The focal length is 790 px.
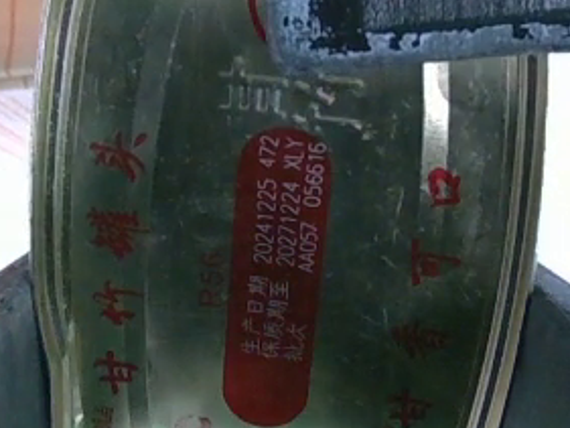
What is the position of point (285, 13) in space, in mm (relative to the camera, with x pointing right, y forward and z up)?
(0, 94, 24)

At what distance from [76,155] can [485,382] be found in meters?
0.067

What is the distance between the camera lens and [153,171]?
0.112 m

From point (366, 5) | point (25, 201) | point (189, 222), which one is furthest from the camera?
point (25, 201)

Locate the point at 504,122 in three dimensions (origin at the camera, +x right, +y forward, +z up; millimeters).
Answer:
(30, 106, 12)

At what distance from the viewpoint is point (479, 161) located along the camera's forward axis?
0.107 m

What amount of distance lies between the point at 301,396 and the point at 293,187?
0.101 feet

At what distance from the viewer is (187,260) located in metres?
0.115

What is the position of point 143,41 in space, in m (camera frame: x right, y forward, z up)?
(-0.020, 0.108, 0.024)

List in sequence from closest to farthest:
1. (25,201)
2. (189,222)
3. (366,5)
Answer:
1. (366,5)
2. (189,222)
3. (25,201)

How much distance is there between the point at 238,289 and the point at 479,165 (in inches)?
1.51

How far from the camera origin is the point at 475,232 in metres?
0.110

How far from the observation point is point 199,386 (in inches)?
4.64

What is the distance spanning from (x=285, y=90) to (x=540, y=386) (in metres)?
0.051

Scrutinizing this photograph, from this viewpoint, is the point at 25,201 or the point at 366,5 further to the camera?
the point at 25,201

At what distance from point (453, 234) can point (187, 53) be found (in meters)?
0.044

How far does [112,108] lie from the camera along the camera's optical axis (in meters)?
0.110

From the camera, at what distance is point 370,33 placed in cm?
9.4

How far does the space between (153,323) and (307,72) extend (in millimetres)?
43

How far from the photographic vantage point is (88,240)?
0.375ft

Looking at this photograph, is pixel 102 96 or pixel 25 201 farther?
pixel 25 201

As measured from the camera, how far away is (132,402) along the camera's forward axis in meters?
0.119
